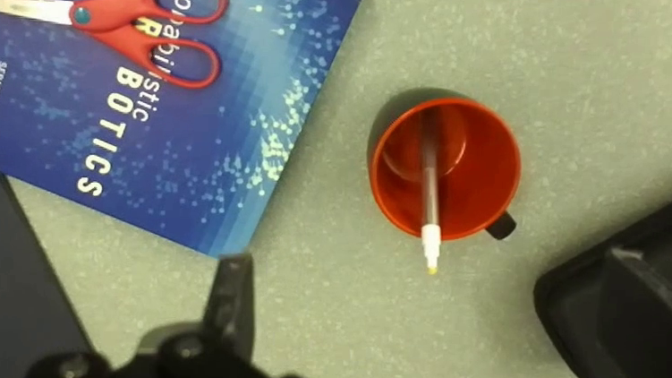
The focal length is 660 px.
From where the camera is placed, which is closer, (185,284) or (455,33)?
(455,33)

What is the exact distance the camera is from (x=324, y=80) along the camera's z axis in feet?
1.516

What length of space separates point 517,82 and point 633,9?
0.085 meters

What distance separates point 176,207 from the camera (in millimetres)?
449

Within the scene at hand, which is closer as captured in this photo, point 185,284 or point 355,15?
point 355,15

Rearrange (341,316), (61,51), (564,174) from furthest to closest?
(341,316), (564,174), (61,51)

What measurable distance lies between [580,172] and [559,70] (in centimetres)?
7.7

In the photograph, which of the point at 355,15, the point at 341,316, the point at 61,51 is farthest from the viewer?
the point at 341,316

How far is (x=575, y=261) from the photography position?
0.487 m

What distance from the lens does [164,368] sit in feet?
0.360

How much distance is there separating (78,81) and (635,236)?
396 mm

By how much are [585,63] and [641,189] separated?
10.5cm

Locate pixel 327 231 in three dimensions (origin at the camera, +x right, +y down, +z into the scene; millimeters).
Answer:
(-7, 32, 498)

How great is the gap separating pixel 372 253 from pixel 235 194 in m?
0.121

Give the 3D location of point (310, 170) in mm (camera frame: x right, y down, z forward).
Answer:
(-19, -13, 483)

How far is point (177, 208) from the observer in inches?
17.67

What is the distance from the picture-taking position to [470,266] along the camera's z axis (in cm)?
51.1

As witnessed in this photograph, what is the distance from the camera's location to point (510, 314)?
1.728ft

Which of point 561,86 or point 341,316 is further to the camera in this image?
point 341,316

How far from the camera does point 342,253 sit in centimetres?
50.4

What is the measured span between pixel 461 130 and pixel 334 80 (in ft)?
0.310

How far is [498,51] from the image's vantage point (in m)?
0.452

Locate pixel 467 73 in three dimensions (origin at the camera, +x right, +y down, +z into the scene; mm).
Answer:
(89, -79, 457)
